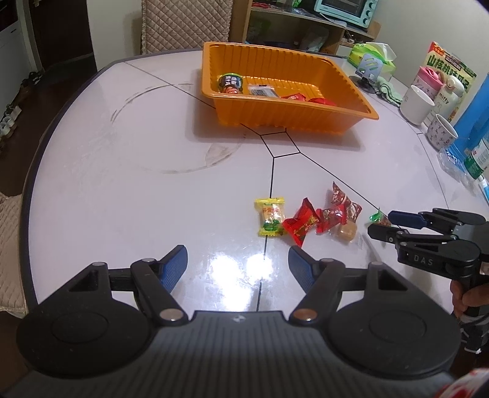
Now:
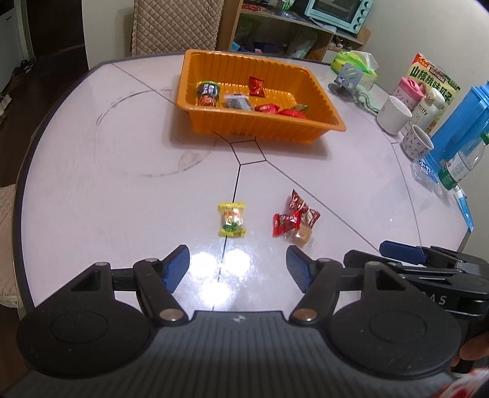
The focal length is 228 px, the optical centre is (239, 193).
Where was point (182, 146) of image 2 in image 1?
[208, 139]
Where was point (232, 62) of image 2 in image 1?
[253, 53]
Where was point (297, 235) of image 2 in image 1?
[342, 231]
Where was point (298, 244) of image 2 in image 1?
[341, 240]
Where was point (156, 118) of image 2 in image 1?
[177, 112]
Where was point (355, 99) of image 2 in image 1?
[377, 91]
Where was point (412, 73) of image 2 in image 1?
[429, 63]
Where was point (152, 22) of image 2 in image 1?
[161, 25]
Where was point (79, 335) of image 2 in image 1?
on the gripper
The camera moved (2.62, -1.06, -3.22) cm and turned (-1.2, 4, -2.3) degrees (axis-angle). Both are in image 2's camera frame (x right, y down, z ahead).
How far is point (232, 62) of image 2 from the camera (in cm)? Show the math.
In image 1: (253, 53)
Lens distortion: too large to triangulate
Depth ≈ 41.4 cm
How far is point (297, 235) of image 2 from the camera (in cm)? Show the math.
In image 1: (342, 231)
Lens distortion: too large to triangulate
Depth ≈ 27.9 cm
